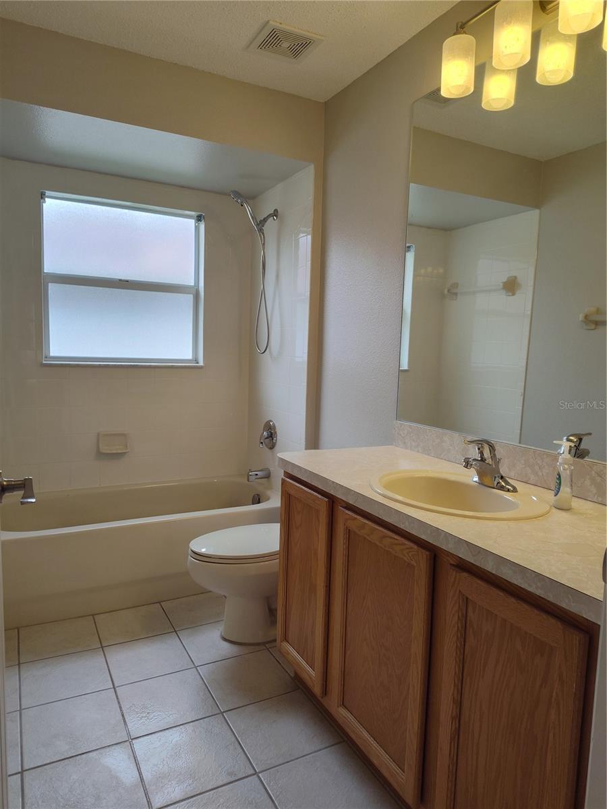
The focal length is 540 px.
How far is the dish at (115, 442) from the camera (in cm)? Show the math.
Endpoints: (96, 444), (129, 444)
Real size ≈ 18.7 cm
Size in pixels = 129 − 96 = 33 px
Distance = focal length × real size / size in pixels = 540 × 18.7 / 33 = 306.0 cm
